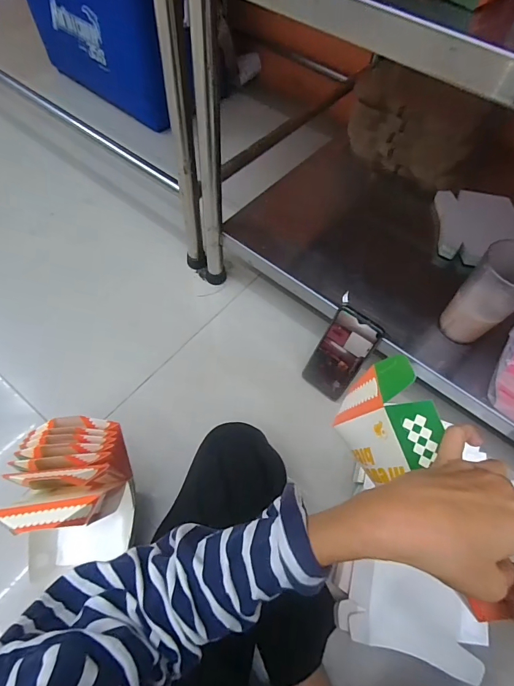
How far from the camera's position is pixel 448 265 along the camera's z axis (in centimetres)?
67.4

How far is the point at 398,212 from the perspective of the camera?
2.674 ft

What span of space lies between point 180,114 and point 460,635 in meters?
0.767

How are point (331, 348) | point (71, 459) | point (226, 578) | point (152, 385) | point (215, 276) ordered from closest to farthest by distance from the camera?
point (226, 578), point (71, 459), point (331, 348), point (152, 385), point (215, 276)

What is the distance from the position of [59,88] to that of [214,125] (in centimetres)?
117.5

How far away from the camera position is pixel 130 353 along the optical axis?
4.172ft

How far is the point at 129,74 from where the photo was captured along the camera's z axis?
3.099ft

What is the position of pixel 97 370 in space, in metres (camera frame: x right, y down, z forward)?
(-0.530, 0.091, 1.268)

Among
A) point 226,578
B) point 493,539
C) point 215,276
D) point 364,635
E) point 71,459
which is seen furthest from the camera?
point 215,276

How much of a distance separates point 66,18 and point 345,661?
1.388 meters

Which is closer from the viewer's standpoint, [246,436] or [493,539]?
[493,539]

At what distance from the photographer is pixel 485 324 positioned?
1.762 feet

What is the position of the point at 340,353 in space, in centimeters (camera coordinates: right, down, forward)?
(13.2, 1.6, 60.6)

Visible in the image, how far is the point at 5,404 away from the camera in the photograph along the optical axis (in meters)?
1.109

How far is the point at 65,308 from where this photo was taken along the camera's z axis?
1.186 m

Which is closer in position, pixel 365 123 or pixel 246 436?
pixel 246 436

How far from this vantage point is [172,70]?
1.592ft

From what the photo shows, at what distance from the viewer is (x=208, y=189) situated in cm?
58.7

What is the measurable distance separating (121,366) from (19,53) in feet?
3.468

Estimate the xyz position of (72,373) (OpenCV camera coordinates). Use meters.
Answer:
(-0.594, 0.100, 1.227)

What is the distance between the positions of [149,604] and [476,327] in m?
0.524

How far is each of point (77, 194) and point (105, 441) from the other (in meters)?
0.855

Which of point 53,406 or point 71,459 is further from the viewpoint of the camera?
point 53,406
